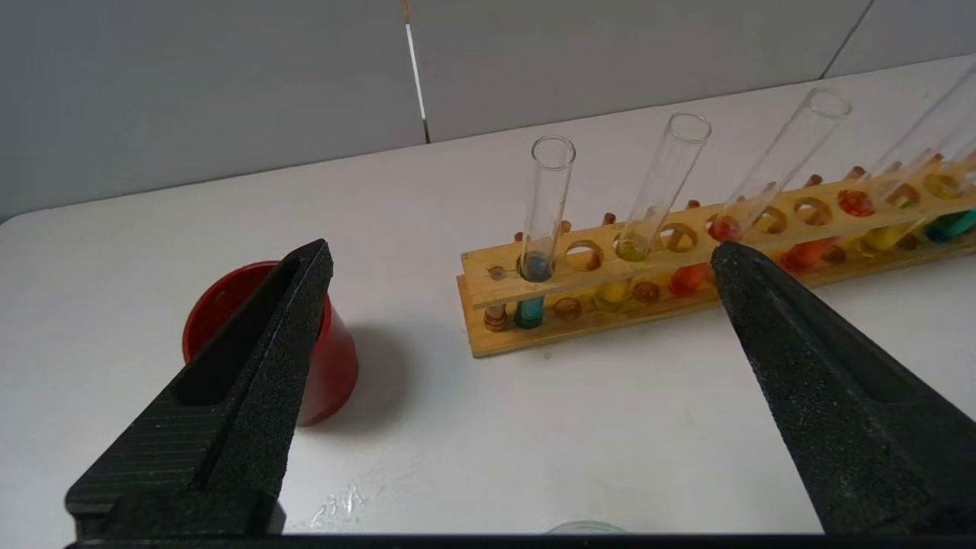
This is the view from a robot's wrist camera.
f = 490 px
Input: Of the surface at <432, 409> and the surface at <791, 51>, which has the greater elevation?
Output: the surface at <791, 51>
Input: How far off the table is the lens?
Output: 13.2 inches
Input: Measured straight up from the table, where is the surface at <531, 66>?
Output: 2.8 inches
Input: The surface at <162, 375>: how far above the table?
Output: 0.0 inches
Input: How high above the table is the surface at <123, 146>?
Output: 2.2 inches
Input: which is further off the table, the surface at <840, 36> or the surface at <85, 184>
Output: the surface at <840, 36>
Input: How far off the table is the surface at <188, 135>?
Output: 2.3 inches
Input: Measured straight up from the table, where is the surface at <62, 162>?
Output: 2.0 inches
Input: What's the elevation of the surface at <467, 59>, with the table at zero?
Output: 3.5 inches
